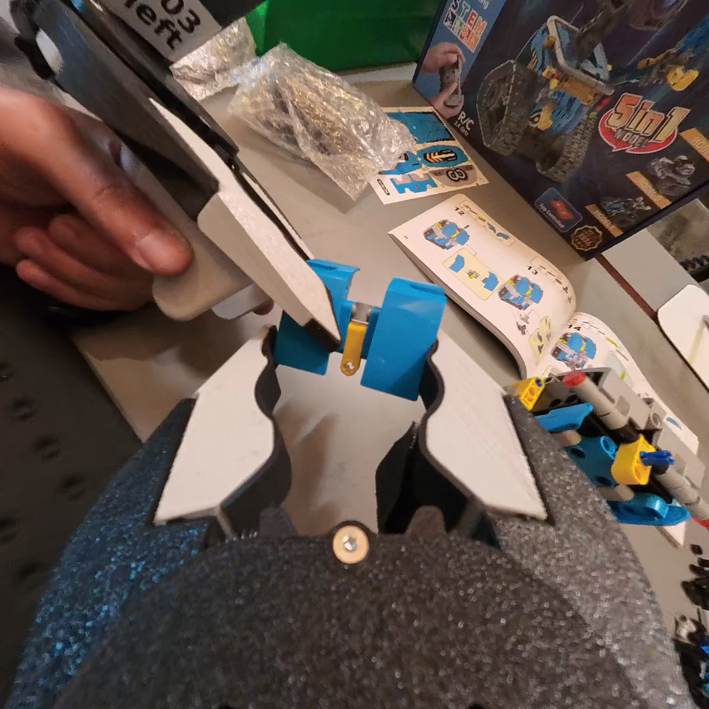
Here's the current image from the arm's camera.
<question>Work out which of pixel 680,335 and pixel 129,60 is closer to the camera.</question>
<answer>Pixel 129,60, I think.</answer>
<question>Between pixel 231,293 and pixel 330,243, how much farther out is the latter?</question>
<answer>My estimate is 13.7 cm.</answer>
<question>Would you say pixel 409,495 is behind pixel 646,1, depth-wise, from the camera's view?</question>
<answer>Nope.</answer>
<question>Quick one: depth of pixel 23,81?</question>
<answer>Somewhere near 14.1 cm.</answer>
<question>What's the length of the vector from pixel 646,1 to pixel 680,335?</question>
<answer>Looks like 34.2 cm.</answer>
<question>Not the pixel distance, the real one: how far is pixel 231,293 from pixel 23,81?</question>
<answer>They're about 15.3 cm apart.</answer>
<question>What's the straight distance from pixel 330,243 over to pixel 129,60?</question>
<answer>16.3 cm or so.</answer>
